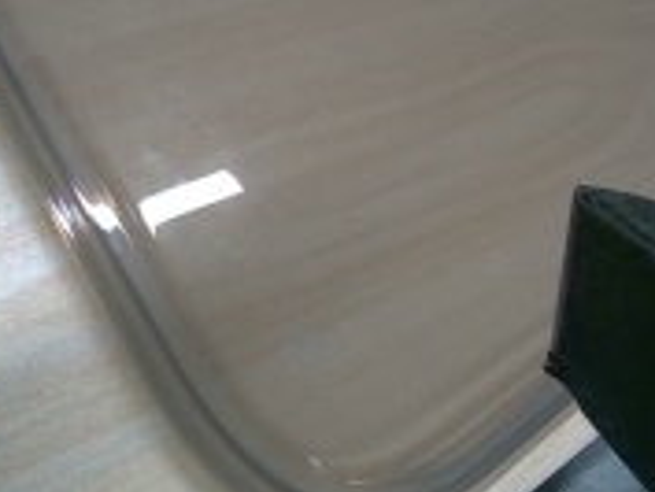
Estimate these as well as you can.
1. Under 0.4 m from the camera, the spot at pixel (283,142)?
yes
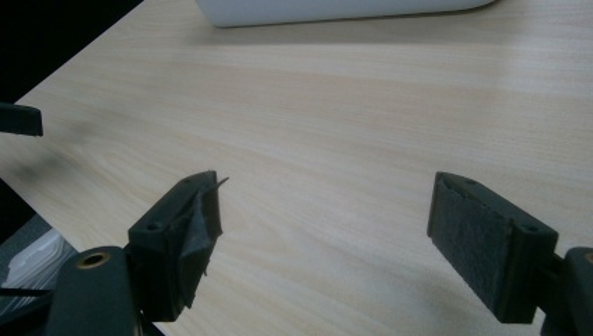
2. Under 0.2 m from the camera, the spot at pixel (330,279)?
yes
